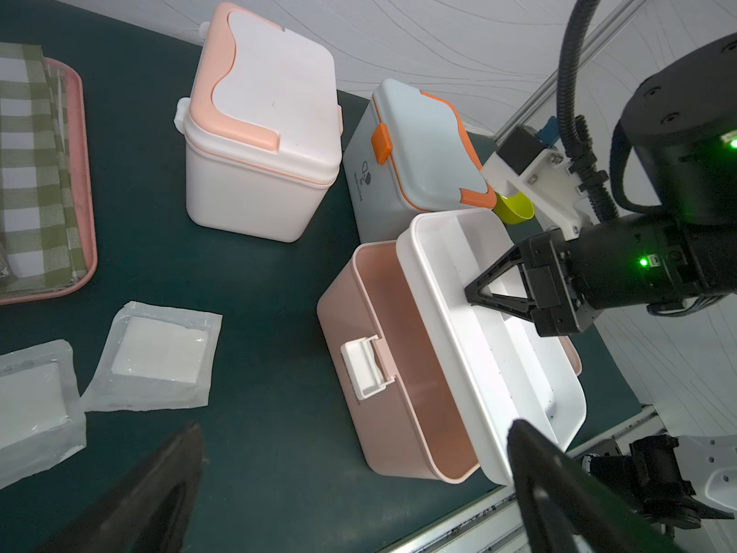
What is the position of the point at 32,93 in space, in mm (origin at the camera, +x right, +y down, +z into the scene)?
(-379, -193, 324)

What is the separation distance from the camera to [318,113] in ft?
1.061

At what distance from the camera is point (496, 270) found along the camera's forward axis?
0.890ft

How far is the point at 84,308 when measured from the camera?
0.927 ft

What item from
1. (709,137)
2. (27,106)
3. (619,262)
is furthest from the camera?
(27,106)

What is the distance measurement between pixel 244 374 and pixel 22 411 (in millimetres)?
170

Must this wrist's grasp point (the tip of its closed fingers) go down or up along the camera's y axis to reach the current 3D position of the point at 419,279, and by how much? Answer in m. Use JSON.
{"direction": "up", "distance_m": 0.046}

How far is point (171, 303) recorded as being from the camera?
1.055 feet

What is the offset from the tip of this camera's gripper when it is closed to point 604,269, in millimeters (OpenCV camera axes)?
(159, -53, 115)

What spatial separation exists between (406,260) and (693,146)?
17.9cm

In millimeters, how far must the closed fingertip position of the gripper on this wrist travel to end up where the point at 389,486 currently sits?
312

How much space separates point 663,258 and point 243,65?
36.7 centimetres

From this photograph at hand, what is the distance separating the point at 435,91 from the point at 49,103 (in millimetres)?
701

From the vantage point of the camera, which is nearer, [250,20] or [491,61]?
[250,20]

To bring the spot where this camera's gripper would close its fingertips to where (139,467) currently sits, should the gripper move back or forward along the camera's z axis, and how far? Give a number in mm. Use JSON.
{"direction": "back", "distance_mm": 23}

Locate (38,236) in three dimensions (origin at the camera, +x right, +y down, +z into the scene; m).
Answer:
(-0.313, -0.036, 0.277)

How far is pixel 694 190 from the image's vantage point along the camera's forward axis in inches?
6.43

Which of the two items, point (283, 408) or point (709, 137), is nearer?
point (709, 137)

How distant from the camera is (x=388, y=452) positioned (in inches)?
12.08

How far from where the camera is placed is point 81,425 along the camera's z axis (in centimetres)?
24.9

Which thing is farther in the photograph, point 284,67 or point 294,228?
point 294,228

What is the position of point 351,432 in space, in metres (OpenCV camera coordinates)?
(-0.021, 0.167, 0.359)

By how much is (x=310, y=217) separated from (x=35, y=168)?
0.935 ft

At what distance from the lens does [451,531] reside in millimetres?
367

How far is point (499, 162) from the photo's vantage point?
24.2cm

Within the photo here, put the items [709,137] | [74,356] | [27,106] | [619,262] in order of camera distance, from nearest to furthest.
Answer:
[709,137] → [619,262] → [74,356] → [27,106]

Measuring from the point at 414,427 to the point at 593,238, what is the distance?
18.9cm
